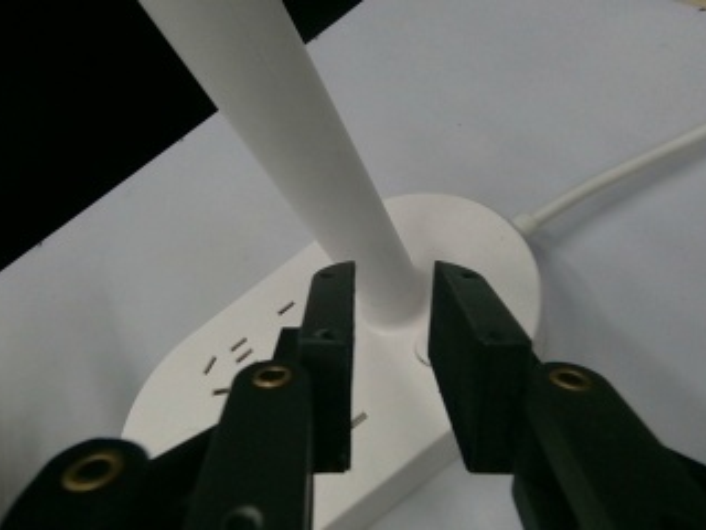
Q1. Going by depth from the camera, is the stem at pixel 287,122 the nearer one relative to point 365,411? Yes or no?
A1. Yes

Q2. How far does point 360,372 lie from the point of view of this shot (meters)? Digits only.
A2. 0.172

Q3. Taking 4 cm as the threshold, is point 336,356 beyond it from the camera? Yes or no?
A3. Yes

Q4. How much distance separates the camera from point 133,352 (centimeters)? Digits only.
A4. 25.9

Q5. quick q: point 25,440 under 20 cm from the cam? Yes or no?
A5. No

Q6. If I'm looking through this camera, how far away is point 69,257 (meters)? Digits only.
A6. 0.329

